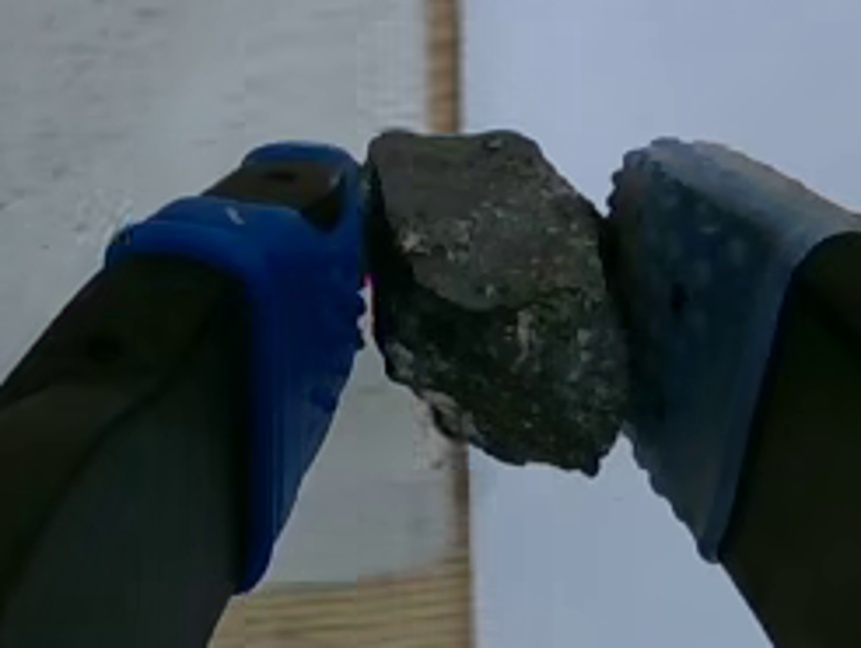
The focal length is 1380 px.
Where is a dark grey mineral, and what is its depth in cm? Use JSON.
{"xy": [491, 309], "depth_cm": 12.1}
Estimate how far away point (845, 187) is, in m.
0.17
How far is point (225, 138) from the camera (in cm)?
15.5
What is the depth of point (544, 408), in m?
0.12
